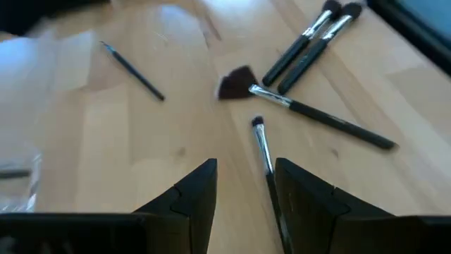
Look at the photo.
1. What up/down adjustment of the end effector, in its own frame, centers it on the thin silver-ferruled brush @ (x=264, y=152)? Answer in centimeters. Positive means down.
2.5
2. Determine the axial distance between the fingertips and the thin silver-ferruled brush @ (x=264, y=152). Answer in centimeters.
7.0
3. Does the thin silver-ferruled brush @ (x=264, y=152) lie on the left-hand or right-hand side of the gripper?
right
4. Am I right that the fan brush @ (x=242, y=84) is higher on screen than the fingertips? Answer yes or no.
yes
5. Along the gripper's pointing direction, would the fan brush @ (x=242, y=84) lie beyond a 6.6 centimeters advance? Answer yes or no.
yes
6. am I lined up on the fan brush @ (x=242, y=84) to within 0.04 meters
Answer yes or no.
yes
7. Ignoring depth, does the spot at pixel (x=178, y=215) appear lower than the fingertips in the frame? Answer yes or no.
yes
